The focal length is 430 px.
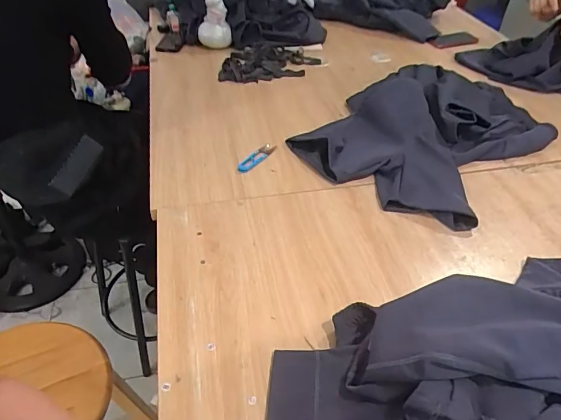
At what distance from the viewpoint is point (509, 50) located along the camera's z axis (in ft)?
3.876

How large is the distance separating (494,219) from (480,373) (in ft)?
1.377

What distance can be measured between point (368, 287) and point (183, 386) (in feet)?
1.005

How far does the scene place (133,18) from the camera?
5.451 ft

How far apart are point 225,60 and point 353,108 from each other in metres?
0.414

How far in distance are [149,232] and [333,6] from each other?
102.9 cm

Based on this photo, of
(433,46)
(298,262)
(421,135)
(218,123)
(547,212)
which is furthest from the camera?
(433,46)

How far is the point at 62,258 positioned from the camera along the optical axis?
1.615m

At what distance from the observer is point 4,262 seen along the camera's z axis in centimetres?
151.6

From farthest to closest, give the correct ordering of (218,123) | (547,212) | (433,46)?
1. (433,46)
2. (218,123)
3. (547,212)

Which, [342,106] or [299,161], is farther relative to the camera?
[342,106]

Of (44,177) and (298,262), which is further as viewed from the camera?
(44,177)

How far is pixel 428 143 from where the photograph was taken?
89.8 cm

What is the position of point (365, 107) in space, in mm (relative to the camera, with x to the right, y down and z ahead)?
(199, -239, 1013)

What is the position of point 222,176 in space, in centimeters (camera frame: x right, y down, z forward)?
(-11.5, -6.8, 86.7)

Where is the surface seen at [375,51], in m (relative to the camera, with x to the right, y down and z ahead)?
(0.288, -0.479, 1.310)

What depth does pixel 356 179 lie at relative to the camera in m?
0.870

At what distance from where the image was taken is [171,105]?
3.550 ft

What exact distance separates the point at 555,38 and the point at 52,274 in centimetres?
170.8

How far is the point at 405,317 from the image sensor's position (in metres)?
0.525

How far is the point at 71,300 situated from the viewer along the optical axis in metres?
1.495

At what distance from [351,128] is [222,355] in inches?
23.60

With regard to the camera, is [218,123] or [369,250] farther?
[218,123]
